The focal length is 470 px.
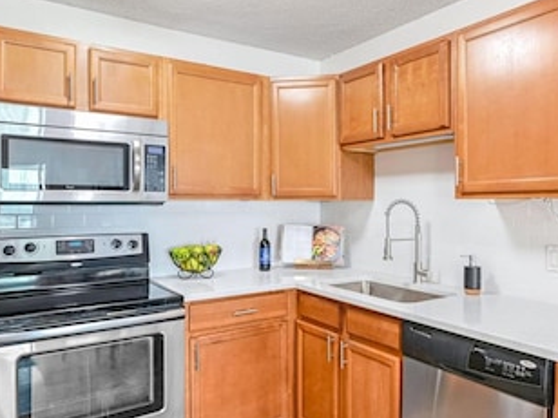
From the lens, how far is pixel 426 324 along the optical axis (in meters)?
1.83

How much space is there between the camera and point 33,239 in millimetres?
2433

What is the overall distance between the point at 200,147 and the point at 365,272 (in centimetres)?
128

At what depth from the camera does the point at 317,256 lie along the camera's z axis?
3.19 metres

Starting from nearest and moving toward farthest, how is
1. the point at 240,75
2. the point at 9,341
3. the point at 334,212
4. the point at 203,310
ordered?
the point at 9,341 < the point at 203,310 < the point at 240,75 < the point at 334,212

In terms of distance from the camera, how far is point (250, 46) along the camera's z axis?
326cm

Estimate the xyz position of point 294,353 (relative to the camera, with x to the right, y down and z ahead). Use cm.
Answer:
(10, 80, 263)

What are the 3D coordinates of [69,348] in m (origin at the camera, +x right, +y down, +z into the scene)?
(-0.85, 0.57, 2.04)

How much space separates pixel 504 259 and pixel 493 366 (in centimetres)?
82

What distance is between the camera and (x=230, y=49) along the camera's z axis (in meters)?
3.20

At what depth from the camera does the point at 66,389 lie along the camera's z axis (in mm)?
2050

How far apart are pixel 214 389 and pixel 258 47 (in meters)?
2.21

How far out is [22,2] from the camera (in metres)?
2.57

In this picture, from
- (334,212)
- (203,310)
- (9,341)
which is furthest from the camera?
(334,212)

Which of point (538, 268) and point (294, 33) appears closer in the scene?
point (538, 268)

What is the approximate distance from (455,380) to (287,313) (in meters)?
1.09

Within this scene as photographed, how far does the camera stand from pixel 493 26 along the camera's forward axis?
1914mm

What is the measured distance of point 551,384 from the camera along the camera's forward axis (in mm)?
1407

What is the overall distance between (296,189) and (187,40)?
1.16 m

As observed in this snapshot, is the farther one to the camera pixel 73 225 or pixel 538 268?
pixel 73 225

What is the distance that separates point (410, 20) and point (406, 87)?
60 cm

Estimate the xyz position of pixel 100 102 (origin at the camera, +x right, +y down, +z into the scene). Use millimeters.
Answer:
(-877, -535, 2471)

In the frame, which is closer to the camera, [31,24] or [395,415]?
[395,415]
